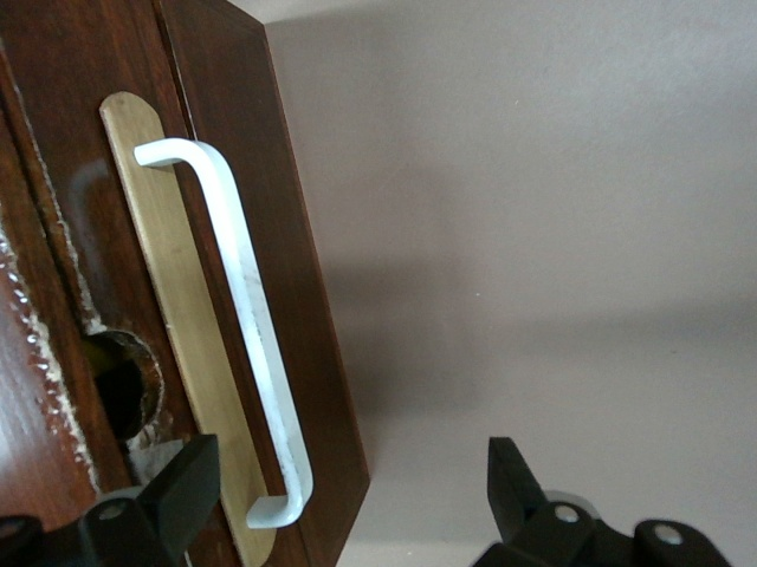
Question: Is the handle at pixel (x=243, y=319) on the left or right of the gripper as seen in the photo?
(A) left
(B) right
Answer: (A)

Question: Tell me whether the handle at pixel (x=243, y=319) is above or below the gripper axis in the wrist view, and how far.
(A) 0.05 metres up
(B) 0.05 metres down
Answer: (A)

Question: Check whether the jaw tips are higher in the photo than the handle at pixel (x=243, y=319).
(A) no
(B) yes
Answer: (A)

